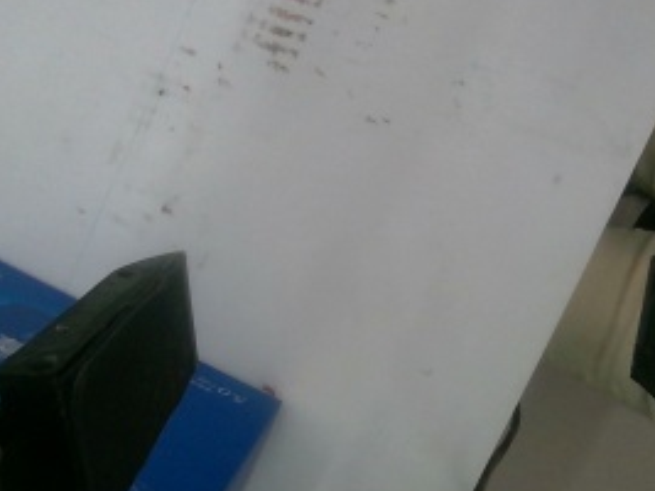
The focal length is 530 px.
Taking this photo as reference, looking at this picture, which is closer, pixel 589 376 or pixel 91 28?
pixel 91 28

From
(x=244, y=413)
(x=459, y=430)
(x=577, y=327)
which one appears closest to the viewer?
(x=244, y=413)

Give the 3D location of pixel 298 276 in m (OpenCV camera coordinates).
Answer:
(-0.018, 0.020, 0.347)

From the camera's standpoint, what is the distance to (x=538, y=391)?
1021mm

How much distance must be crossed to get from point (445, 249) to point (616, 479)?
0.961 meters

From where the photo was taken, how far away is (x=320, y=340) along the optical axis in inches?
13.64

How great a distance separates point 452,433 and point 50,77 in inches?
13.82

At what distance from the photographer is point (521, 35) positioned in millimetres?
326

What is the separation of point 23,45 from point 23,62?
1.1cm

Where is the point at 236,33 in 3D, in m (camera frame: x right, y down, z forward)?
(-0.058, -0.137, 0.346)

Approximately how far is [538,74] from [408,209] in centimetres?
11.7

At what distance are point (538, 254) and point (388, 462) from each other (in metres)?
0.165

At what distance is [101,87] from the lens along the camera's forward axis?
1.171 ft

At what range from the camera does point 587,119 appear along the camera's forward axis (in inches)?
12.70

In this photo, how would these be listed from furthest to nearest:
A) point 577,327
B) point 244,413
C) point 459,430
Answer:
1. point 577,327
2. point 459,430
3. point 244,413

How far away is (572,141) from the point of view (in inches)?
12.76

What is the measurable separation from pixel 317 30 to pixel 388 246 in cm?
14.5

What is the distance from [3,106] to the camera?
14.35 inches

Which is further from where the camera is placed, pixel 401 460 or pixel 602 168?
pixel 401 460

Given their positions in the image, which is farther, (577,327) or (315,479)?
(577,327)

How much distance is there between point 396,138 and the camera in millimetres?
337

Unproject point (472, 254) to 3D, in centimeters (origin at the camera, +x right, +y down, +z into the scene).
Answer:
(9.2, 0.5, 33.4)

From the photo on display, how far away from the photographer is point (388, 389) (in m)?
0.343
